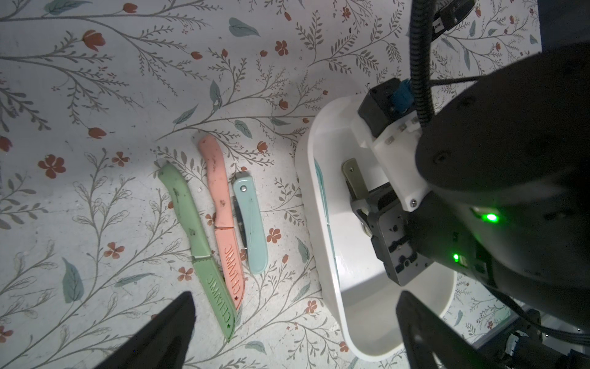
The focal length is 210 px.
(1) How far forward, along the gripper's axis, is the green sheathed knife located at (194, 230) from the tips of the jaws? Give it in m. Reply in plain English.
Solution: Along the gripper's pointing direction, the green sheathed knife located at (194, 230) lies ahead of the fingertips by 0.093 meters.
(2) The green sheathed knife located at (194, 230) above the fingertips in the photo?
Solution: Yes.
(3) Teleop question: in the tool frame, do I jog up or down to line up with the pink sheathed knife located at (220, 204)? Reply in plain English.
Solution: To aim directly at the pink sheathed knife located at (220, 204), the end effector must shift, in its own frame, down.
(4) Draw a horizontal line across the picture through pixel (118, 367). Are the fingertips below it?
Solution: No.
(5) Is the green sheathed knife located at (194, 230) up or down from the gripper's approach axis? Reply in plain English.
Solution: In the gripper's frame, pointing straight at the green sheathed knife located at (194, 230) requires the gripper to move down.
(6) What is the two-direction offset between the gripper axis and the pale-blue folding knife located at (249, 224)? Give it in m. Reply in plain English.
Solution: To center the pale-blue folding knife located at (249, 224) on the tool axis, the gripper moves 0.047 meters left and 0.043 meters down.
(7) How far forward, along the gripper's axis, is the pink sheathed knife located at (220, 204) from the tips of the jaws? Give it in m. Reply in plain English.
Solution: Along the gripper's pointing direction, the pink sheathed knife located at (220, 204) lies ahead of the fingertips by 0.112 meters.
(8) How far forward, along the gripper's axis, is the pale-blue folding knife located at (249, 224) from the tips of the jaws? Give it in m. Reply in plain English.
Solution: Along the gripper's pointing direction, the pale-blue folding knife located at (249, 224) lies ahead of the fingertips by 0.111 meters.
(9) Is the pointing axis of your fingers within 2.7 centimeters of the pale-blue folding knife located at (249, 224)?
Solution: No.
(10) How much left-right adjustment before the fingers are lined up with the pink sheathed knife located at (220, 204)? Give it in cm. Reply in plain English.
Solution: The off-center distance of the pink sheathed knife located at (220, 204) from the gripper centerline is 7.4 centimeters left.
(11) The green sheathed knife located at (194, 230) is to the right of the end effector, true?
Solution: No.
